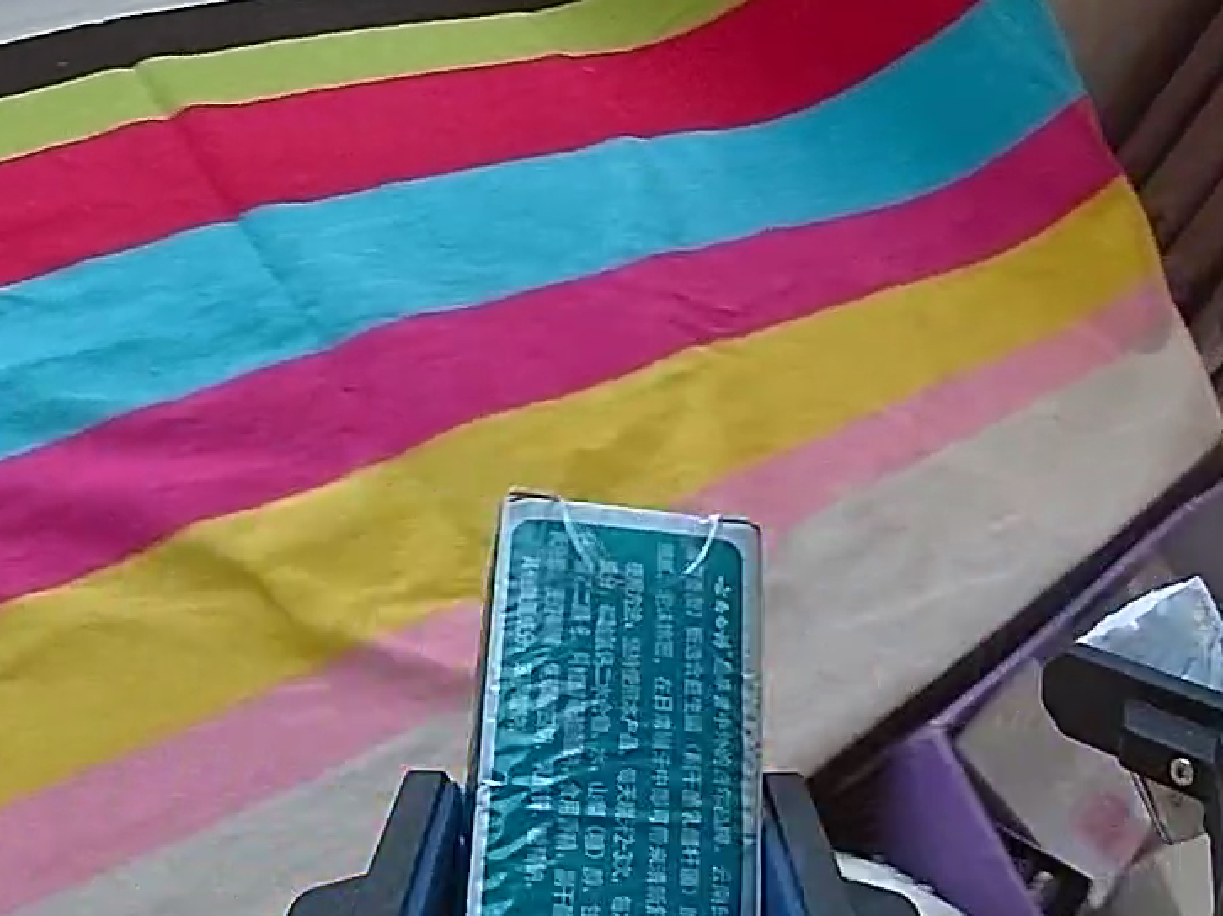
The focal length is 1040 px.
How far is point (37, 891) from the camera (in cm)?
17.9
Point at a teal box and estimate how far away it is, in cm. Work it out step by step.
Pixel: (607, 809)
Endpoints: (473, 809), (761, 827)
Span in the image = √((761 − 473)² + (827 − 809)²) = 289 px
True span ≈ 3.0 cm
Depth = focal length × true span ÷ span in the image = 1040 × 3.0 ÷ 289 = 10.8 cm
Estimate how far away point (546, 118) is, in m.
0.387
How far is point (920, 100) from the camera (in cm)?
44.3
